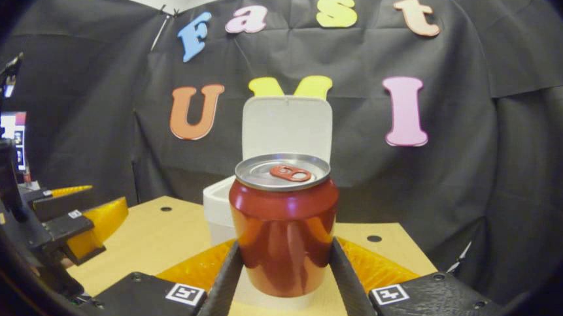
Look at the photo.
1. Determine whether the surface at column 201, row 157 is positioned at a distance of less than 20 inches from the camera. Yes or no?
No
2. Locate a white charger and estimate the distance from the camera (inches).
I don't see any white charger in this image.
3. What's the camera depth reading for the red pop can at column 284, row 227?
I'd estimate 3.7 inches.
